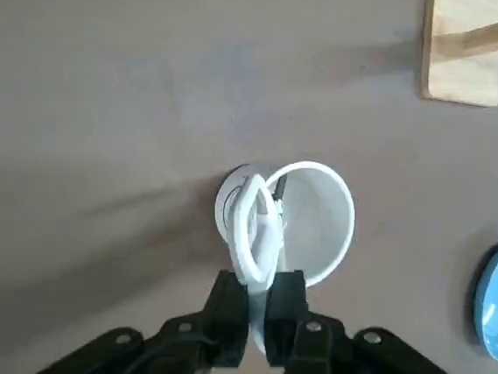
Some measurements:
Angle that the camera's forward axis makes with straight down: 24°
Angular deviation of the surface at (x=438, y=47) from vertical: 88°
